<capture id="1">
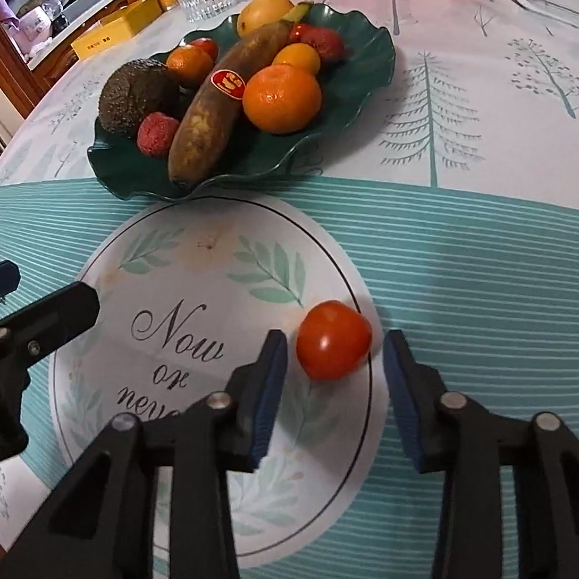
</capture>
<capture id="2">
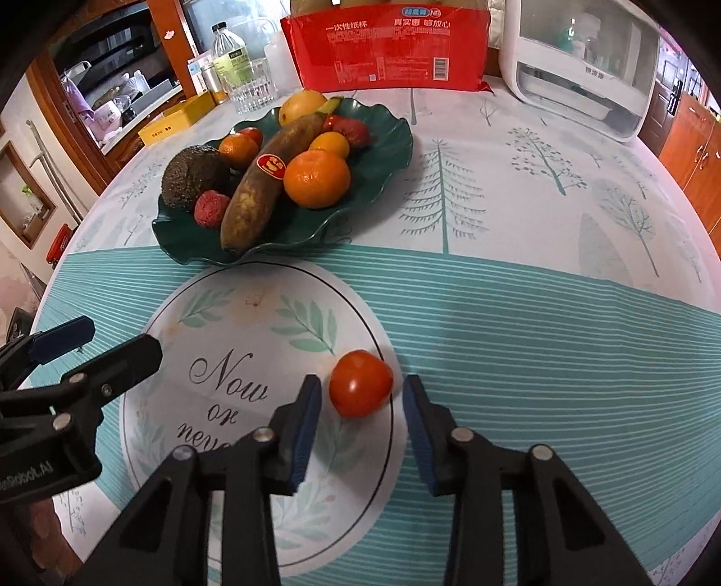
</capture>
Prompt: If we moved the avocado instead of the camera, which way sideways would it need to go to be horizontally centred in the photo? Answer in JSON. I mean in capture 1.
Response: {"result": "right"}

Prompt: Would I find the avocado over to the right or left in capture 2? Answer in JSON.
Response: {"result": "left"}

